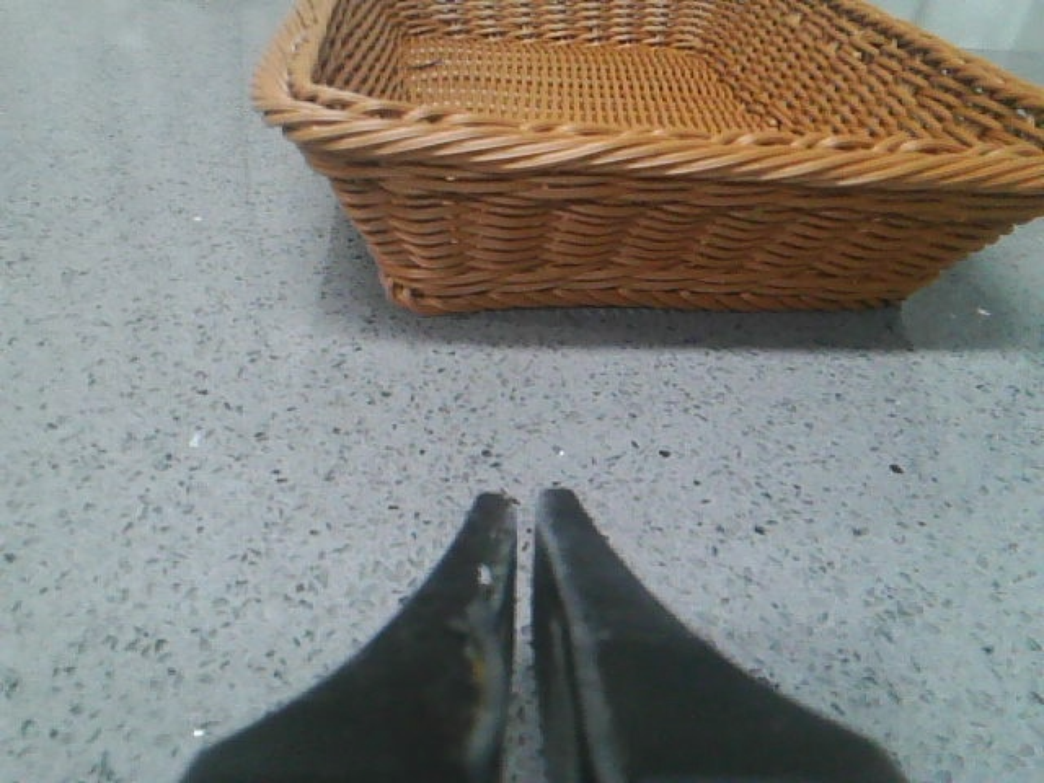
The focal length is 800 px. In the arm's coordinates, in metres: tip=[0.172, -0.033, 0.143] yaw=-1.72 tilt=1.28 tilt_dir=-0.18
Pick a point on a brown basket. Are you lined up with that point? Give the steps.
Brown basket: at (524, 154)
Going straight down, the gripper lands at: (491, 726)
Offset right in the picture ≈ -0.002 m
Offset up in the picture ≈ 0.103 m
Picture right, in the arm's axes = (cos(yaw), sin(yaw)) = (cos(-1.72), sin(-1.72)) = (-0.149, -0.989)
Picture up, in the arm's axes = (-sin(yaw), cos(yaw)) = (0.989, -0.149)
Move = offset right × picture right + offset up × picture up = -0.002 × (-0.149, -0.989) + 0.103 × (0.989, -0.149) = (0.102, -0.013) m
Target = tip + move = (0.172, -0.033) + (0.102, -0.013) = (0.274, -0.046) m
Distance to move = √(0.102² + (-0.013)²) = 0.103 m
Lined up (within 0.02 m)? 0.103 ≥ 0.02, so no
